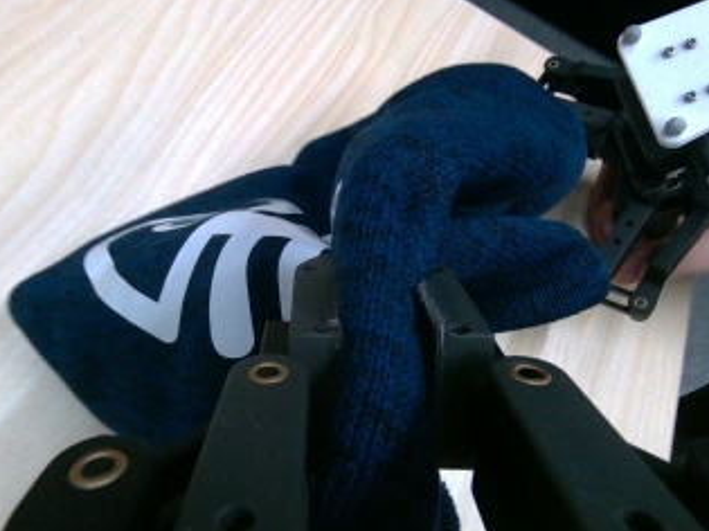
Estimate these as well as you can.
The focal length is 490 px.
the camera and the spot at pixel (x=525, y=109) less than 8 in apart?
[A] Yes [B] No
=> A
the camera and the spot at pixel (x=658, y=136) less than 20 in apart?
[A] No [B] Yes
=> B
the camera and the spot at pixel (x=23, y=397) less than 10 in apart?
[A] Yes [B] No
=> A
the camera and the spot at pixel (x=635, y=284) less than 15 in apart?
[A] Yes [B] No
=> A
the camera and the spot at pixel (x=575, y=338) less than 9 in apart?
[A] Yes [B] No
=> B
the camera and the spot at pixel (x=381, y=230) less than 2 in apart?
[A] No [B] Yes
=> A
